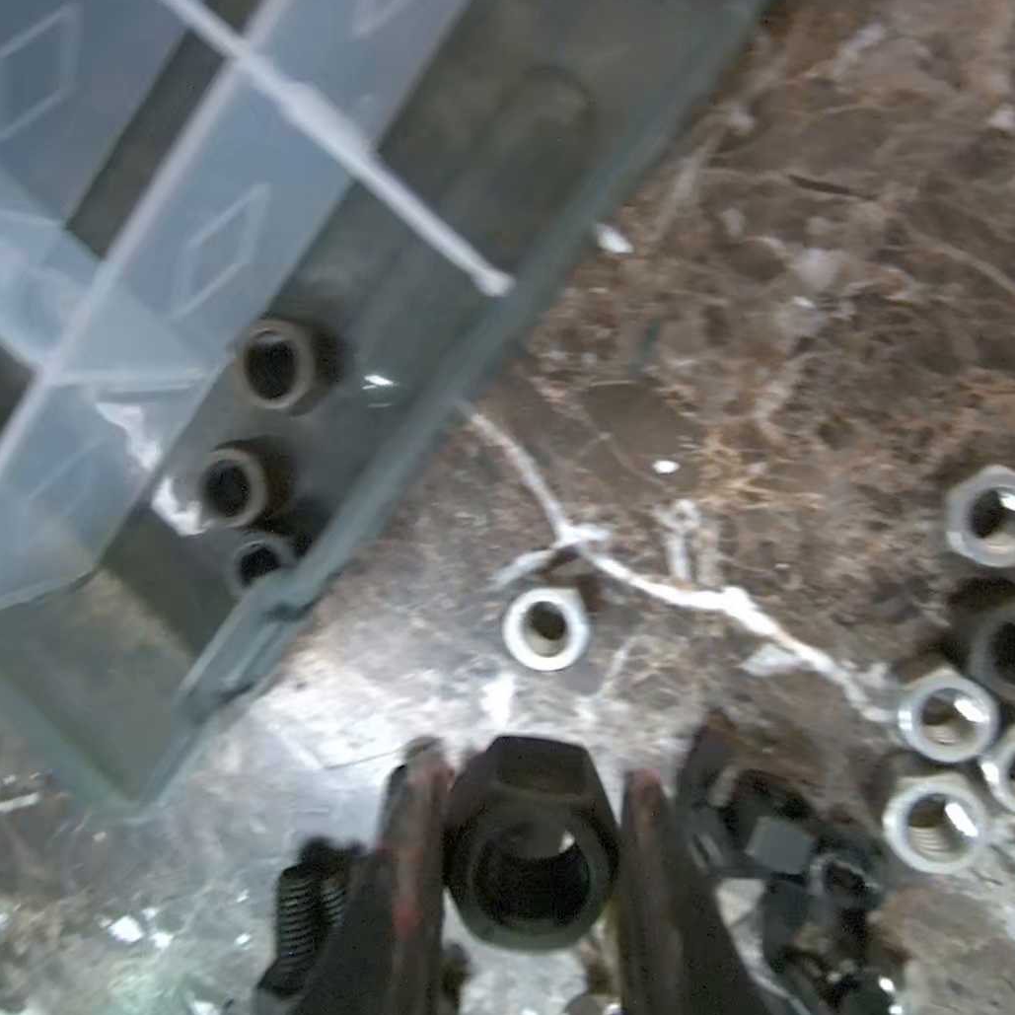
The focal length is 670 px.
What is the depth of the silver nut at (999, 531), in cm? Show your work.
Physical span ≈ 2.3 cm
Edge pixels: (999, 466), (999, 568)
Span in pixels = 568 − 466 = 102 px
Distance = focal length × physical span / span in pixels = 670 × 2.3 / 102 = 15.1 cm
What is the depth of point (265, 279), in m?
0.17
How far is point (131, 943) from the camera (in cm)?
21.5
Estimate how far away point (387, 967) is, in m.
0.06
